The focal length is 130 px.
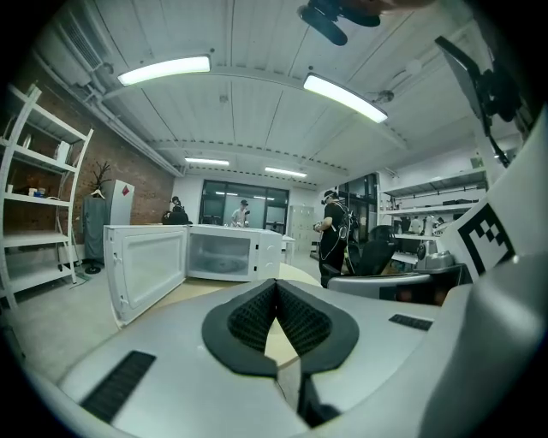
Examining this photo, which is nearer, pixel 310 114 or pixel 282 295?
pixel 282 295

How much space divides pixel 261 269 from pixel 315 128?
261.9 cm

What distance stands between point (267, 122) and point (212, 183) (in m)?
3.073

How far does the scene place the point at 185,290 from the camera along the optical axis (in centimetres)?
41.7

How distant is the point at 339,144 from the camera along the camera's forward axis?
243.8cm

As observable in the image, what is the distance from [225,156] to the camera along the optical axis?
11.218 feet

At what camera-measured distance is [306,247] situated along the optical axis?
15.337ft

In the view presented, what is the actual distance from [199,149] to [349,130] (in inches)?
131.39

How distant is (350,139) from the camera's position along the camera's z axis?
2186 millimetres

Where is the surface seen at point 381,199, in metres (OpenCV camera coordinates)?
(2.113, -0.364, 2.147)

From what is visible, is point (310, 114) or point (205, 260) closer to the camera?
point (205, 260)

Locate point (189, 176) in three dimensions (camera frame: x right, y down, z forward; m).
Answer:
(-3.095, -1.491, 4.038)

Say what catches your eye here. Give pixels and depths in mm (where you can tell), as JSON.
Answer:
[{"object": "person", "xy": [336, 235]}, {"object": "microwave", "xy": [227, 253], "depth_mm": 562}]

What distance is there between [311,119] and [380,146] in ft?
5.505

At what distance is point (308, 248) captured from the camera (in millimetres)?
4688

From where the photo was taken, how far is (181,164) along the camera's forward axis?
3665 millimetres

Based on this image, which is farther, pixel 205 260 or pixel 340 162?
pixel 340 162
